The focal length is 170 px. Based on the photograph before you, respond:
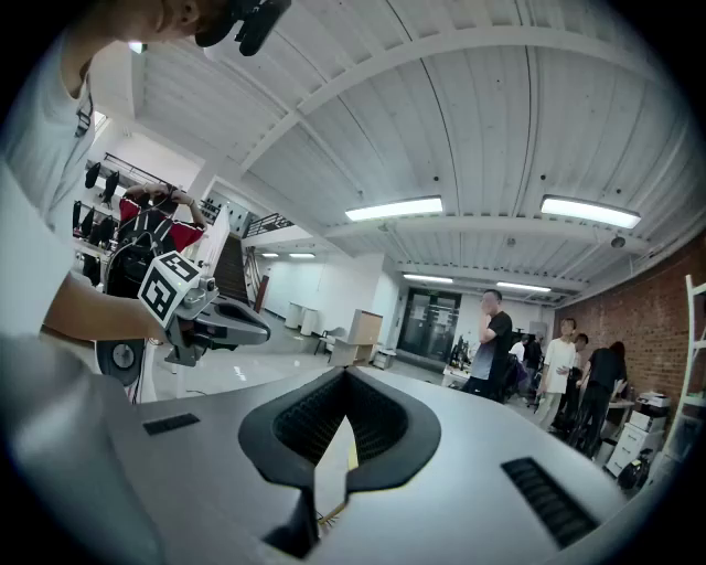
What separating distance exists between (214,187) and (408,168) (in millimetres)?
9292

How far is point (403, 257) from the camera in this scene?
4116 millimetres

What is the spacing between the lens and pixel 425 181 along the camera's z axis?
168.6 cm

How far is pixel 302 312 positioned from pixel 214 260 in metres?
2.72

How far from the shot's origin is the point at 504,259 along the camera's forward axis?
259.0 cm

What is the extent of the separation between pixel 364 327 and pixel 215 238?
16.502ft

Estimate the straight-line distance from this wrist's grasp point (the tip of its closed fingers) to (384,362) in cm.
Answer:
431.5

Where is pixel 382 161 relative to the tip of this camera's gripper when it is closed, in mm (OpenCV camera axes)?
(360, -1416, 1492)

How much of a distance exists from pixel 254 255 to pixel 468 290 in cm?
741.3

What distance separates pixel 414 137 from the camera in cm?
119.5

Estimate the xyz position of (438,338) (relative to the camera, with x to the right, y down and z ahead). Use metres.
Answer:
(2.939, 1.834, 5.040)

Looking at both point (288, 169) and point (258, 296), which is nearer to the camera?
point (288, 169)

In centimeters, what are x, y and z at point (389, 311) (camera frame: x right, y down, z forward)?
(112.1, 80.8, 462.9)

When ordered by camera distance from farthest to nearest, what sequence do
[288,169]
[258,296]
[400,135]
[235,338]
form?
[258,296] > [288,169] > [400,135] > [235,338]

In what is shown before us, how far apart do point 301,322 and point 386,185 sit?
162.90 inches

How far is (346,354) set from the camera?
277.6 centimetres

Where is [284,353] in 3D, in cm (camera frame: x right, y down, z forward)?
(-141.3, 149.2, 324.2)

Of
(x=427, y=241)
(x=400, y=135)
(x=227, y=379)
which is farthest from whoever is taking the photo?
(x=427, y=241)

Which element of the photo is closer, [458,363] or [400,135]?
[400,135]

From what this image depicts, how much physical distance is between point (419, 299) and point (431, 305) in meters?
0.47

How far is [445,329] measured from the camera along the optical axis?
5.01m

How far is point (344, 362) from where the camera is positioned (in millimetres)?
2760

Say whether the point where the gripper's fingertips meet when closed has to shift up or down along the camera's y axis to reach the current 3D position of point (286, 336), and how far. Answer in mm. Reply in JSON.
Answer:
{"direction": "down", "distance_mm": 1150}

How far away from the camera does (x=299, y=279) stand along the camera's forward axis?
5408 mm

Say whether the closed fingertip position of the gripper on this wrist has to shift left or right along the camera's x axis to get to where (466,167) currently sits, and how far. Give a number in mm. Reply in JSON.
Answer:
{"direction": "right", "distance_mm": 1182}

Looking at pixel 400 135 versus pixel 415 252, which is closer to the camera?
pixel 400 135

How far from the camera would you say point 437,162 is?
4.523 feet
